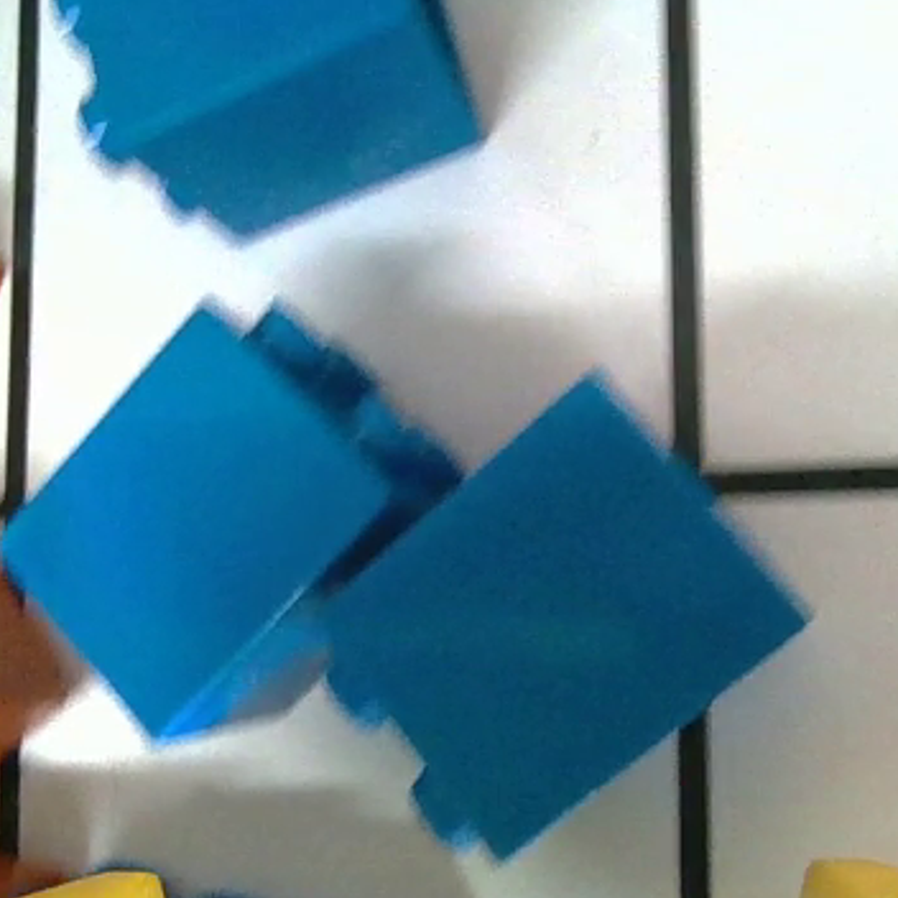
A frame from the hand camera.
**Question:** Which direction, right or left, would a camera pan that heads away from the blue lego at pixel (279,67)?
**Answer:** right

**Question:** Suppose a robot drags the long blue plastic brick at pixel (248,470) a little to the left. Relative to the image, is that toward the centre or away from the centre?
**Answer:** away from the centre

